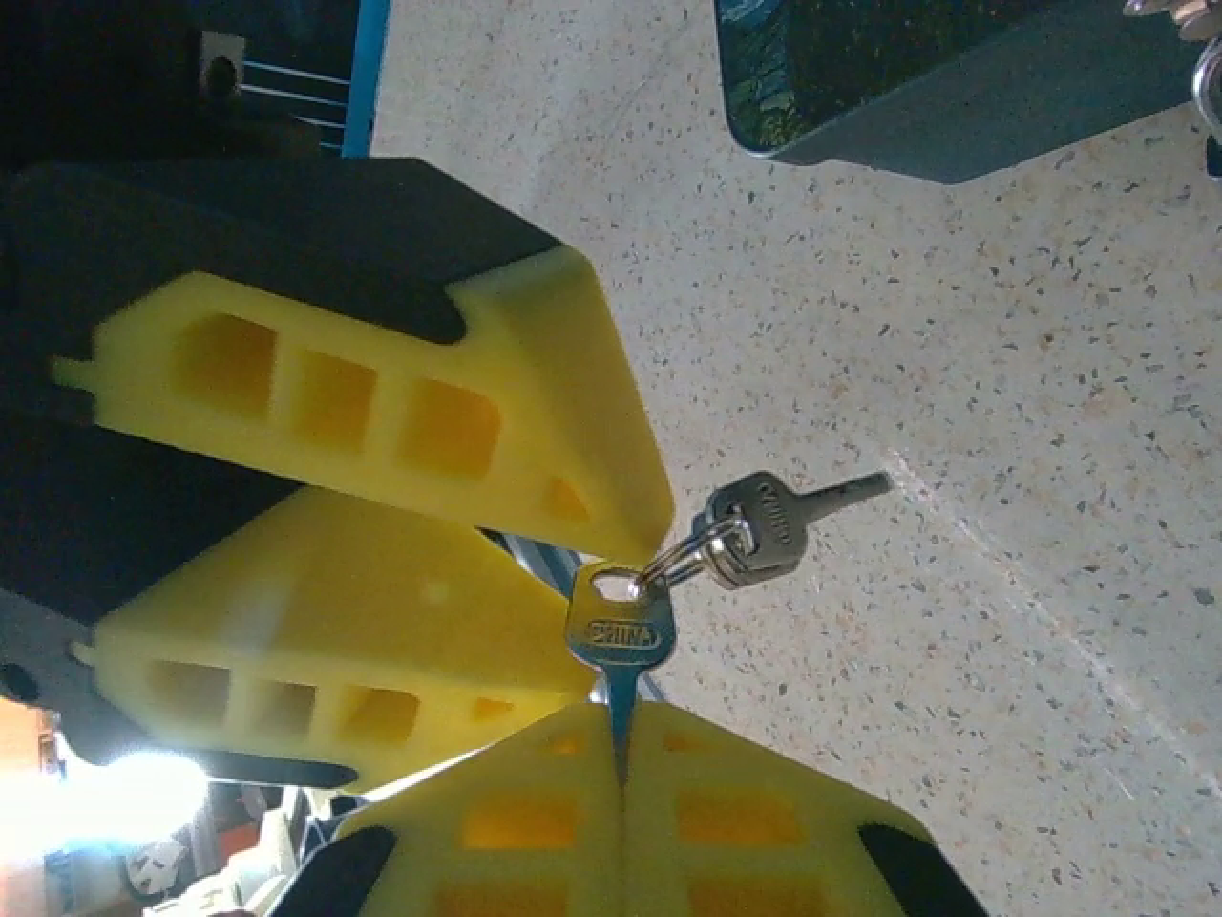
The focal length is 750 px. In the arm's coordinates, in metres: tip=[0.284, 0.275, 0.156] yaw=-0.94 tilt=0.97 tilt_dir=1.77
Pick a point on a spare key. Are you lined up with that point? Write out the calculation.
Spare key: at (776, 514)
Where the gripper would land if lowered vertically: (1108, 565)
Error right in the picture ≈ -0.001 m
Error up in the picture ≈ 0.026 m
Picture right, in the arm's axes = (cos(yaw), sin(yaw)) = (cos(-0.94), sin(-0.94)) = (0.590, -0.808)
Picture up, in the arm's axes = (-sin(yaw), cos(yaw)) = (0.808, 0.590)
Move = error right × picture right + error up × picture up = -0.001 × (0.590, -0.808) + 0.026 × (0.808, 0.590) = (0.020, 0.016) m
Target = tip + move = (0.284, 0.275) + (0.020, 0.016) = (0.304, 0.291) m
Distance to move = √(0.020² + 0.016²) = 0.026 m
Lined up (within 0.02 m)? 0.026 ≥ 0.02, so no
